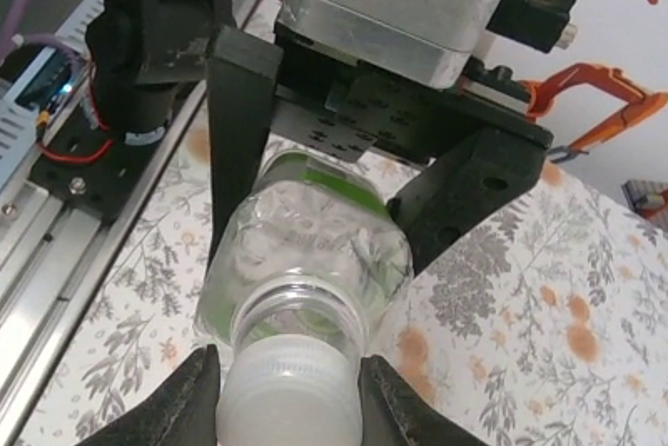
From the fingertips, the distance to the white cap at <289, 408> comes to 0.015 m.
